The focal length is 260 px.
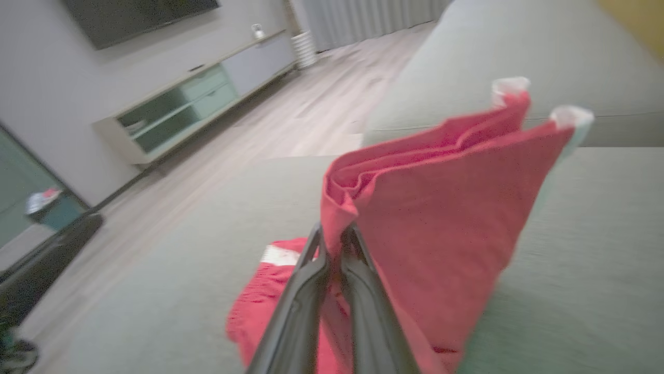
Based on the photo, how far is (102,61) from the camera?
5.780ft

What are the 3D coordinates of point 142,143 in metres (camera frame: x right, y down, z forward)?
(-1.408, -0.480, 1.859)

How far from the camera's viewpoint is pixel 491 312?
0.18 m

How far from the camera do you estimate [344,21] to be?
3.42 meters

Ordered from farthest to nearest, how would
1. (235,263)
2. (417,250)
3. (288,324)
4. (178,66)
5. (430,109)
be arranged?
1. (178,66)
2. (430,109)
3. (235,263)
4. (417,250)
5. (288,324)

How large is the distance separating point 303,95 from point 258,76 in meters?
0.60

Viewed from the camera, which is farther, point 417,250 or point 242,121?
point 242,121

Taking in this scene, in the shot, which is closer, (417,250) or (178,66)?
(417,250)

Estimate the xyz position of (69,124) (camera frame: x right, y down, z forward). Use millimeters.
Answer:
(-1785, -566, 1648)

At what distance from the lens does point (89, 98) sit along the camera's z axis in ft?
5.65

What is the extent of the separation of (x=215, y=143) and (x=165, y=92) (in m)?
0.50

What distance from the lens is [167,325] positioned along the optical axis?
292 mm

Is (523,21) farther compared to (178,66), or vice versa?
(178,66)

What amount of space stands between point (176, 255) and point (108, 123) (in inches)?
75.25

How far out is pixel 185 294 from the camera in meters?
0.32

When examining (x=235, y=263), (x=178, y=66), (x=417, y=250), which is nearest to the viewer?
(x=417, y=250)

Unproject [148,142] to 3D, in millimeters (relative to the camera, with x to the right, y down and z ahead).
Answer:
(-1383, -491, 1890)

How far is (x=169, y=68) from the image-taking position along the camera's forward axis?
7.072ft

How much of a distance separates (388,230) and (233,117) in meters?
2.79

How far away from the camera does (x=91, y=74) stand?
1.72 meters

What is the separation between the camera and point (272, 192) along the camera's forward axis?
431 mm

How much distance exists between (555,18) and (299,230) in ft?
3.04

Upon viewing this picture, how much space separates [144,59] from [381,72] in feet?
6.25
